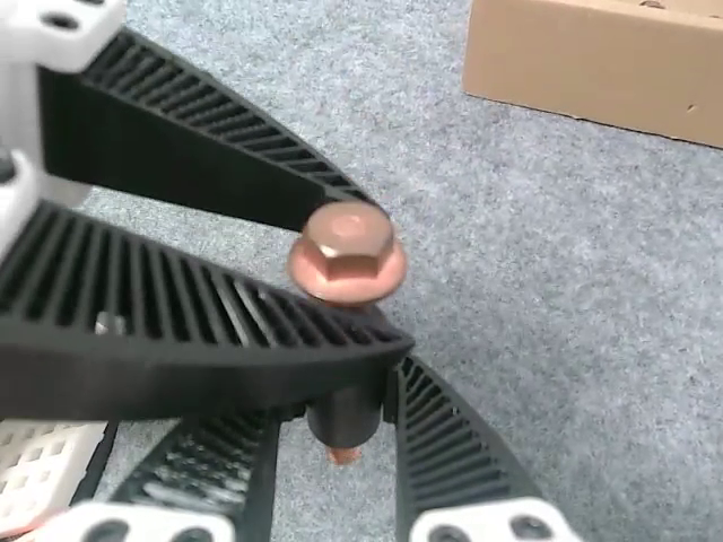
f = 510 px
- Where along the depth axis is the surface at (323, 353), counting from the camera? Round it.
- I'd estimate 8 centimeters.
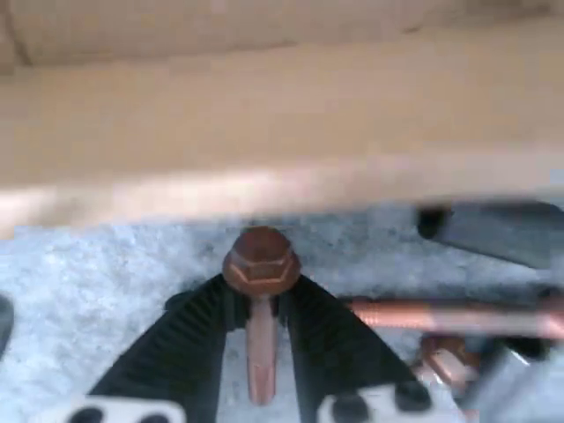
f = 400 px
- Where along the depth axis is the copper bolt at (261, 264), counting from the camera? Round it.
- I'd estimate 11 centimeters.
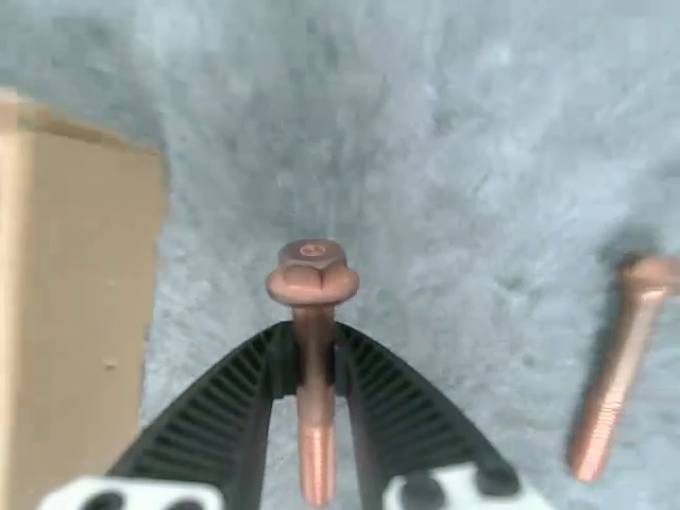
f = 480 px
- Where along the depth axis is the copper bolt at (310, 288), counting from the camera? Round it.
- I'd estimate 11 centimeters.
